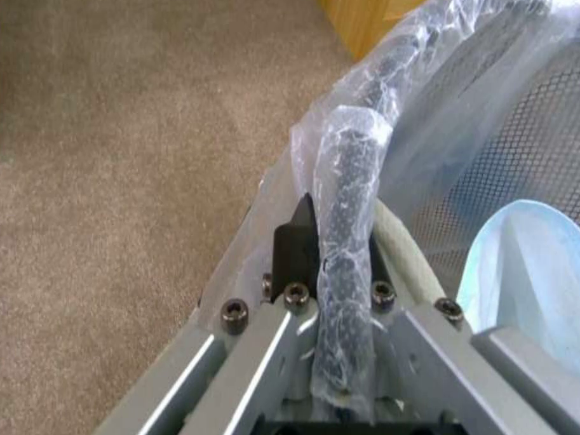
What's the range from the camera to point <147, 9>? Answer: I'd estimate 59.1 cm.
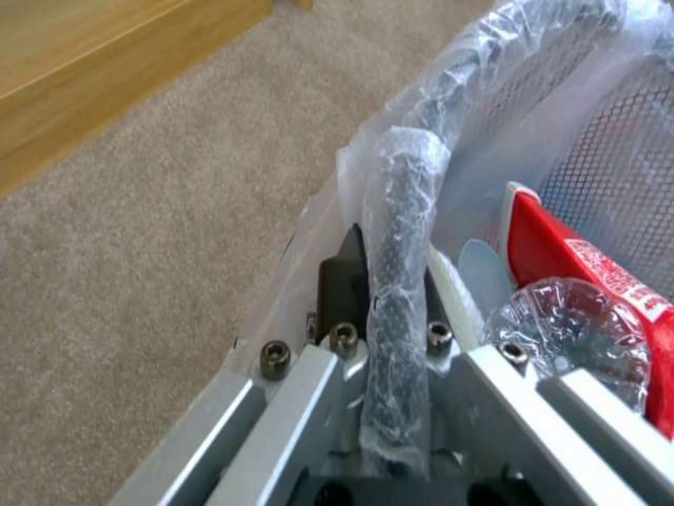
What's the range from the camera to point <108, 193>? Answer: I'd estimate 43.6 cm.
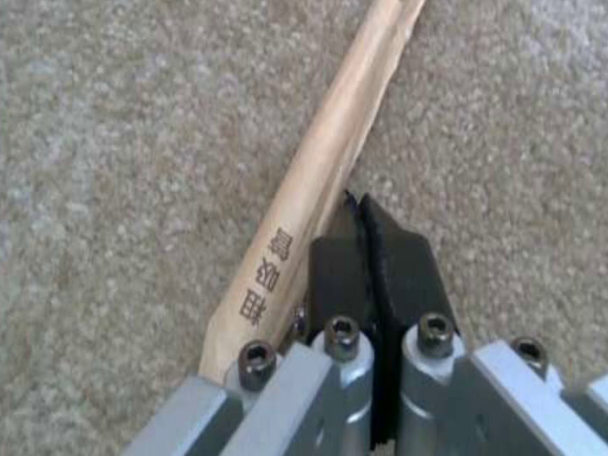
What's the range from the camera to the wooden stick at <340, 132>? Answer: I'd estimate 12.8 cm.
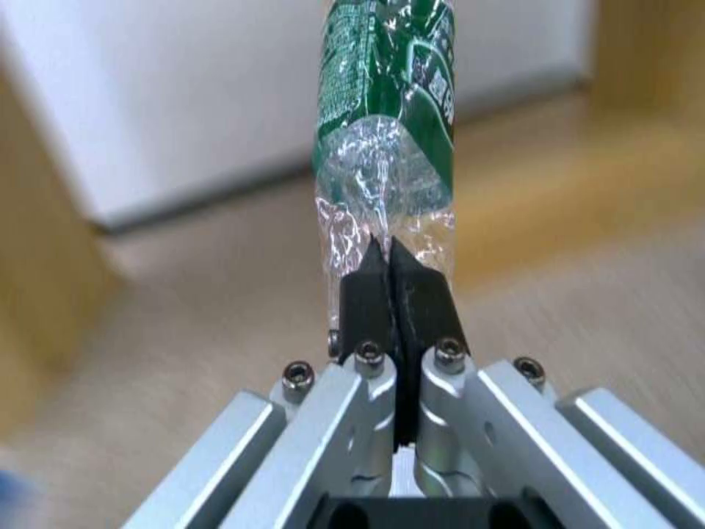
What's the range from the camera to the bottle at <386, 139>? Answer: I'd estimate 13.8 cm.
